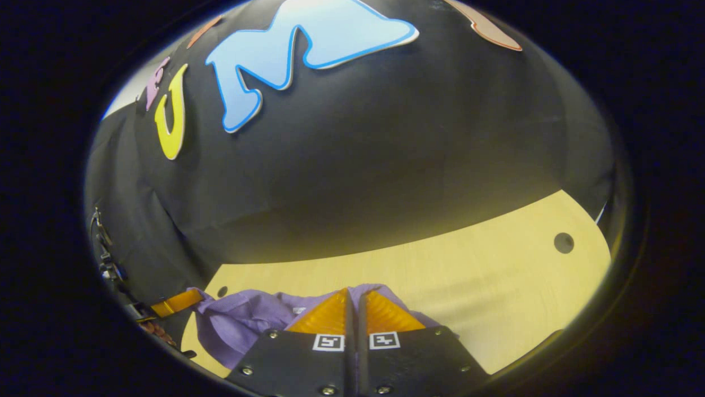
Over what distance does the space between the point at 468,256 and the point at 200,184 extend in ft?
1.97

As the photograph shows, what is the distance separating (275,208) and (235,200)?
0.11 m

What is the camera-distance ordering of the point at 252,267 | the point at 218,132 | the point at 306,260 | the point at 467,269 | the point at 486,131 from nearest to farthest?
the point at 486,131, the point at 467,269, the point at 218,132, the point at 306,260, the point at 252,267

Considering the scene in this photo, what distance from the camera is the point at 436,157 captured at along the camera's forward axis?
0.694 ft

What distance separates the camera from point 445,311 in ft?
0.54

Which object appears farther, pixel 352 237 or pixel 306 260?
pixel 306 260

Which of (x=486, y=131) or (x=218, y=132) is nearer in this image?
(x=486, y=131)

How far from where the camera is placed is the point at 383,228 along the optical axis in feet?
0.96

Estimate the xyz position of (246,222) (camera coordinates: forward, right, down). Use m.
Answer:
(0.359, -0.240, 0.060)

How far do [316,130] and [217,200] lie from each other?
0.33m

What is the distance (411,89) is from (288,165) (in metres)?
0.21

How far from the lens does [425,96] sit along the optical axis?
0.555 ft

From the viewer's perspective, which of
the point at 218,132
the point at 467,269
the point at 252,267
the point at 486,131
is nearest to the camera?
the point at 486,131

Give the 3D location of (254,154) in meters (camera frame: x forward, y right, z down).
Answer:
(0.261, -0.161, -0.084)

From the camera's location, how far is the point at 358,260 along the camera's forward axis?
1.057 feet

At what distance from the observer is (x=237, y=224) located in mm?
372

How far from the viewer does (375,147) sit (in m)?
0.22

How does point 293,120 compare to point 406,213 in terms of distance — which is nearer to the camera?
point 293,120

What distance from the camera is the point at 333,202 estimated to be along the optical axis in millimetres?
279

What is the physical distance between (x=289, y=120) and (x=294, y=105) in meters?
0.02

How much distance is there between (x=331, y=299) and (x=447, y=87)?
0.27 metres

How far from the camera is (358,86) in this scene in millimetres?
176

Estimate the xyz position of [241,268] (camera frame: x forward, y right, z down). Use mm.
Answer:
(452, -351, 245)
